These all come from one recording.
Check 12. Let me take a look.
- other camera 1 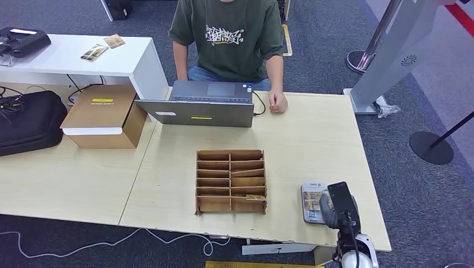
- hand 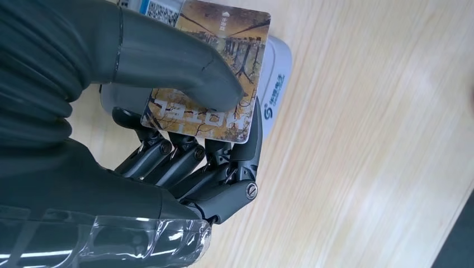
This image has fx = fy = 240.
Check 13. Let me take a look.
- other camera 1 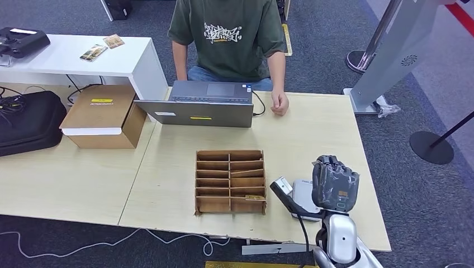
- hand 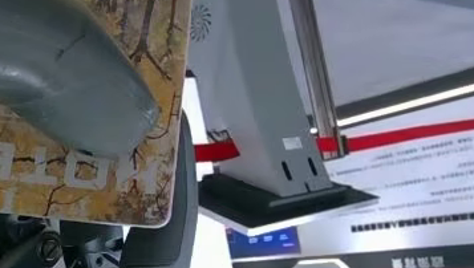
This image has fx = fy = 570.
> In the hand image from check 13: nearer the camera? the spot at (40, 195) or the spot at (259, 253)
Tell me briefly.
The spot at (40, 195).
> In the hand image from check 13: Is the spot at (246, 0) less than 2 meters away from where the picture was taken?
yes
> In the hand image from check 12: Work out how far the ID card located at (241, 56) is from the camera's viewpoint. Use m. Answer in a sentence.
The camera is 0.127 meters from the ID card located at (241, 56).
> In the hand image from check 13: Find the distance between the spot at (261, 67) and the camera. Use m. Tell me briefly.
About 1.451 meters.
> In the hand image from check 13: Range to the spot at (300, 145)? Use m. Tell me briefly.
Approximately 1.451 meters.
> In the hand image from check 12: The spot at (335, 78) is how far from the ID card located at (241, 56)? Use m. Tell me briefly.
Just about 0.137 meters.
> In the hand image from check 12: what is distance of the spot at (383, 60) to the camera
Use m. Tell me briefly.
Maybe 0.243 meters.
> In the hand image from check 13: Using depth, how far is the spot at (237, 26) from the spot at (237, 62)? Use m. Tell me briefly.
0.089 meters or so.
